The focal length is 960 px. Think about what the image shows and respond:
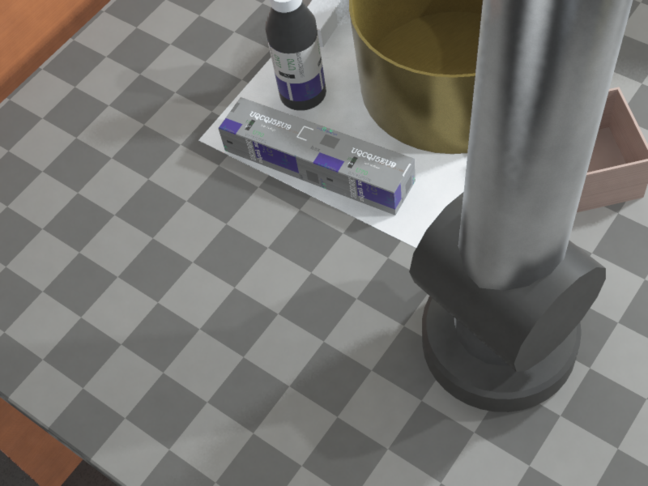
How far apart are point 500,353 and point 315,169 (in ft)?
0.960

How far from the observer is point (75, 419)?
838 millimetres

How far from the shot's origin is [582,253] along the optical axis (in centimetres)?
70.6

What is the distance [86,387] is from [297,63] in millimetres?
365

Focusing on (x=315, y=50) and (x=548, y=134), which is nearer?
(x=548, y=134)

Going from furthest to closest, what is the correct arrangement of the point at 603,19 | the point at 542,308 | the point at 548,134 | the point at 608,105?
the point at 608,105
the point at 542,308
the point at 548,134
the point at 603,19

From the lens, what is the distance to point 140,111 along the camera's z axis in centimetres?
102.1

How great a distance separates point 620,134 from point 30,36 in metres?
0.732

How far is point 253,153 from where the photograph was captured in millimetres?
954

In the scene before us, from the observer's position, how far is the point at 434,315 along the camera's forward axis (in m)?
0.817

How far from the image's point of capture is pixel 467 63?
1.004 m

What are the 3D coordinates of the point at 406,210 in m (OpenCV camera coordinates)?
(0.078, -0.031, 0.919)

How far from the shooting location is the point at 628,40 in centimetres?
100.4

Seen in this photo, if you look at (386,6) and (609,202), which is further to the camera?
(386,6)

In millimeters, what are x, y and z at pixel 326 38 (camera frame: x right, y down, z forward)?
(3, -221, 1042)

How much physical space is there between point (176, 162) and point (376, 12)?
25.7 centimetres

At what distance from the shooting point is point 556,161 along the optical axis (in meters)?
0.567
